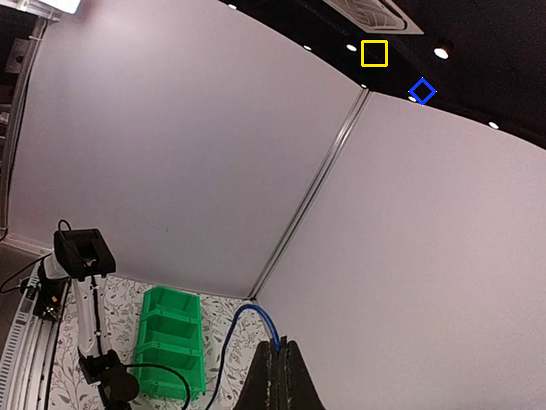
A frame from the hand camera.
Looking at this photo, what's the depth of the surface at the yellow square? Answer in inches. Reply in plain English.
That's 110.8 inches.

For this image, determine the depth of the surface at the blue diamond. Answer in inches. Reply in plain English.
Looks like 120.3 inches.

